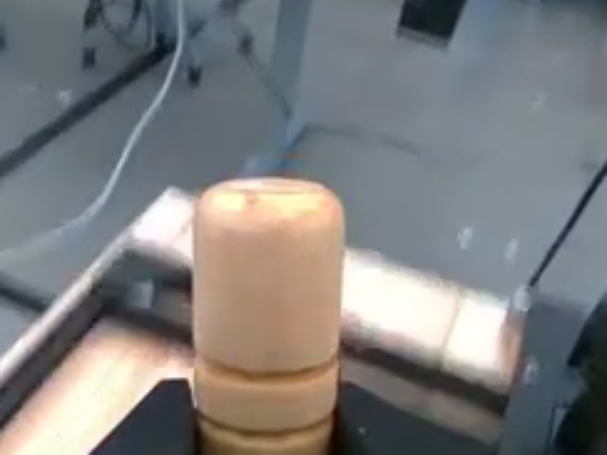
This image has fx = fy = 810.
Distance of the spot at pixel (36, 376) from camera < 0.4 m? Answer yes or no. No.
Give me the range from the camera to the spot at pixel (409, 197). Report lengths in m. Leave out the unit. 2.49
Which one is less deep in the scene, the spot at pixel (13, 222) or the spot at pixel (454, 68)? spot at pixel (13, 222)
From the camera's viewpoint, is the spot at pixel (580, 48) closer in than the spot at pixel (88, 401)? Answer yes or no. No.
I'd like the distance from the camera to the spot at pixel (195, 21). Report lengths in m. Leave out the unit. 3.16
